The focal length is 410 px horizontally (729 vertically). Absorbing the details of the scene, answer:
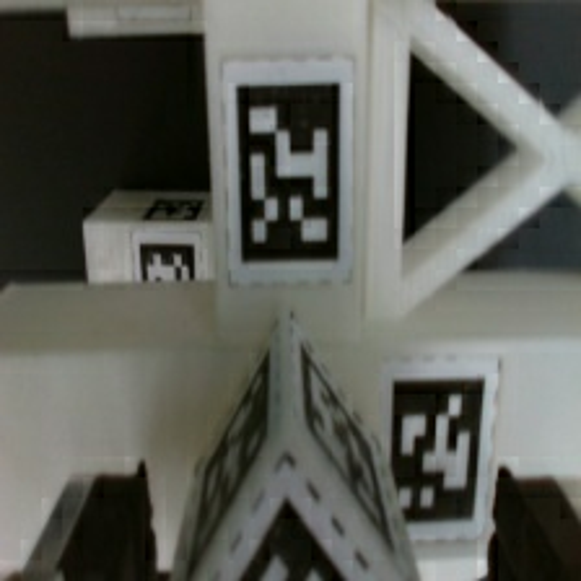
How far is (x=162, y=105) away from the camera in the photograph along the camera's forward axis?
172mm

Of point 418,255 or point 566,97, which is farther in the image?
point 566,97

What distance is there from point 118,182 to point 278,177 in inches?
4.84

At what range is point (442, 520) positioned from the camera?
0.093 m

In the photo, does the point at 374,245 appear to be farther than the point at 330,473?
Yes

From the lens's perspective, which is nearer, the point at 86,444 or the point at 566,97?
the point at 86,444

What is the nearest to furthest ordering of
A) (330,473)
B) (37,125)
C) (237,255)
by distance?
(330,473) < (237,255) < (37,125)

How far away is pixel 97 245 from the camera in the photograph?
0.490ft

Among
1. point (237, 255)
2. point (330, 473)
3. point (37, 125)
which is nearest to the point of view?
point (330, 473)

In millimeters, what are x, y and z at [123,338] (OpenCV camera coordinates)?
(-36, 6, 86)

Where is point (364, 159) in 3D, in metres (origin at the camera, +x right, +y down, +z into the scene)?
(0.014, -0.014, 0.081)

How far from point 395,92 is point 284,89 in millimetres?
23

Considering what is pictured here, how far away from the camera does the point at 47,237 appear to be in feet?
0.601

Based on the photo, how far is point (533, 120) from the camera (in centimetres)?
8.6

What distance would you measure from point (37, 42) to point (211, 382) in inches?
5.43

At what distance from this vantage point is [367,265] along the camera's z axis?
0.090 m

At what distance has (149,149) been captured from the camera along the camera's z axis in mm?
175

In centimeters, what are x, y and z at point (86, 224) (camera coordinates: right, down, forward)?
(-7.5, -1.2, 14.8)

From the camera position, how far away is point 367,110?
8.4 cm

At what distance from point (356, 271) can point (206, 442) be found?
3.8 centimetres

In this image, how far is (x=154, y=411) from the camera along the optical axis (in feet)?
0.281

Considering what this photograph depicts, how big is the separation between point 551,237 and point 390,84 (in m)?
0.139

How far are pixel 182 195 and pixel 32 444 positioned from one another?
99 millimetres
